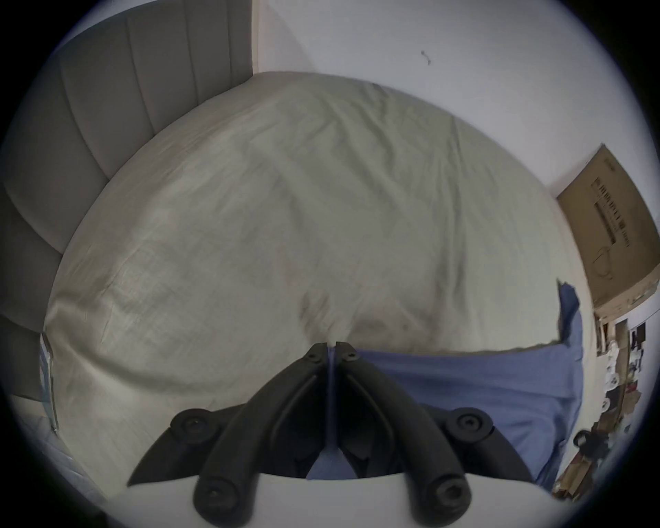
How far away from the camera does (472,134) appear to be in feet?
1.405

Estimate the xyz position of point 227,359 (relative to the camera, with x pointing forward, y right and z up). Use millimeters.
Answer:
(122, -76, -70)

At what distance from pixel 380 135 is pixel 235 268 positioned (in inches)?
11.84

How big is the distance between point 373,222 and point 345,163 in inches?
3.74

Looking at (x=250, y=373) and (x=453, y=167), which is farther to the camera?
(x=453, y=167)

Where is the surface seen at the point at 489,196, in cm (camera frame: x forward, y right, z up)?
(26.6, 29.0, 12.5)

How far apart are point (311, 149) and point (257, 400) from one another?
0.877ft

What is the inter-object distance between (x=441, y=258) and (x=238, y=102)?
0.488 m

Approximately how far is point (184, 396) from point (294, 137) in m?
0.324

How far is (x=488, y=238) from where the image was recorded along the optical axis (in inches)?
8.49

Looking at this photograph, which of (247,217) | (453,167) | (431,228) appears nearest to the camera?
(247,217)

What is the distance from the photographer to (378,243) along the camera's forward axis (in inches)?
7.09

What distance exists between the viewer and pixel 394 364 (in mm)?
137

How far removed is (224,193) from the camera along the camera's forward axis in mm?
183

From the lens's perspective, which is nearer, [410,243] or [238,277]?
[238,277]

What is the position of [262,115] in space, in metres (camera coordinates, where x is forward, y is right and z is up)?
(0.270, -0.121, 0.269)

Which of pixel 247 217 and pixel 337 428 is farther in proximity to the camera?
pixel 247 217

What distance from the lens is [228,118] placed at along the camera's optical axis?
264mm

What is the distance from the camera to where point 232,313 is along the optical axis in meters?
0.136

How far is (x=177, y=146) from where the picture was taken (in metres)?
0.219

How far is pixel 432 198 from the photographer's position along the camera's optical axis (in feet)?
0.734

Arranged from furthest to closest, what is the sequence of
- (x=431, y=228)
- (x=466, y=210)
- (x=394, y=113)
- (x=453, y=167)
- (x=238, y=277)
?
1. (x=394, y=113)
2. (x=453, y=167)
3. (x=466, y=210)
4. (x=431, y=228)
5. (x=238, y=277)

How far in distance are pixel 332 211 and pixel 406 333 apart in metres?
0.133
